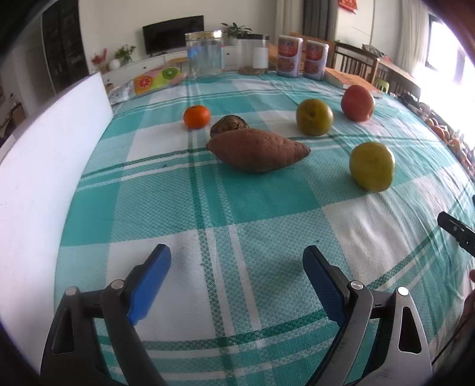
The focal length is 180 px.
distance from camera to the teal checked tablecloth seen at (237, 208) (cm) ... 14
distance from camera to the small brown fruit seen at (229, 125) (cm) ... 18
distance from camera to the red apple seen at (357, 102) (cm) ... 22
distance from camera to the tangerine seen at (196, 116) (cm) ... 21
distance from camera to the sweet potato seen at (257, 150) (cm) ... 14
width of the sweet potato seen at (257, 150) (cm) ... 4
